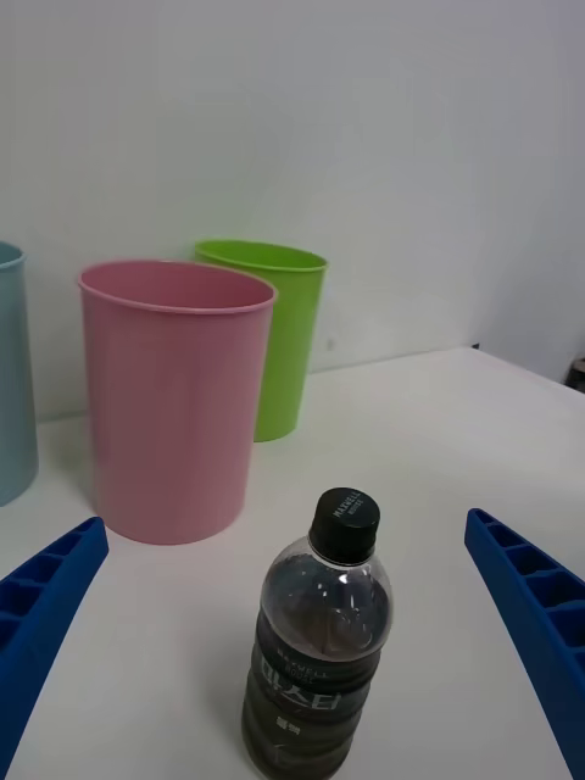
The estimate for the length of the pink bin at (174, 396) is 27 cm.
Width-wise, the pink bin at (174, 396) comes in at 14 cm.
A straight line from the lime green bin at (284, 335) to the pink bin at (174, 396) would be 22 cm long.
